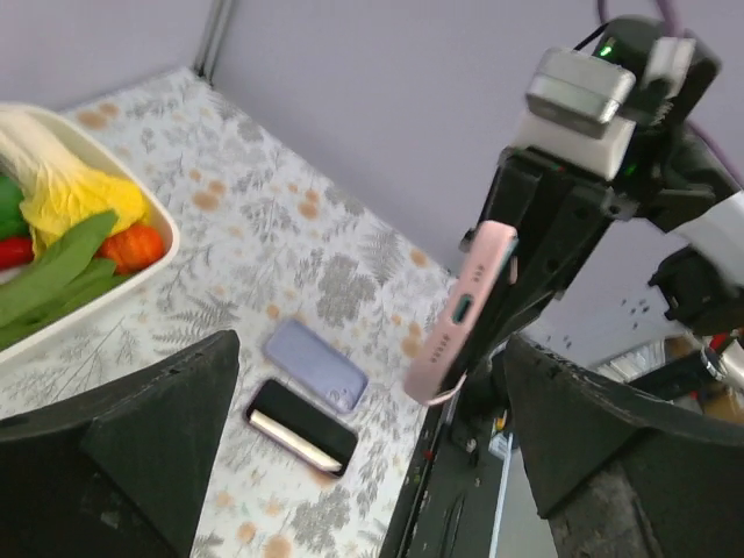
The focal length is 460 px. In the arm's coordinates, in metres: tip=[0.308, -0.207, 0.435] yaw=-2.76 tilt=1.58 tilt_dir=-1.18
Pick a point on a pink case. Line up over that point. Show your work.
Pink case: at (492, 247)
Going straight down, the gripper lands at: (151, 554)
Error right in the picture ≈ 0.035 m
Error up in the picture ≈ 0.037 m
Picture right, in the arm's axes = (cos(yaw), sin(yaw)) = (cos(-2.76), sin(-2.76)) = (-0.928, -0.372)
Picture up, in the arm's axes = (-sin(yaw), cos(yaw)) = (0.372, -0.928)
Move = error right × picture right + error up × picture up = 0.035 × (-0.928, -0.372) + 0.037 × (0.372, -0.928) = (-0.019, -0.047) m
Target = tip + move = (0.308, -0.207) + (-0.019, -0.047) = (0.289, -0.254) m
Length of the move = √((-0.019)² + (-0.047)²) = 0.051 m
Lined up already (within 0.02 m)? 0.051 ≥ 0.02, so no
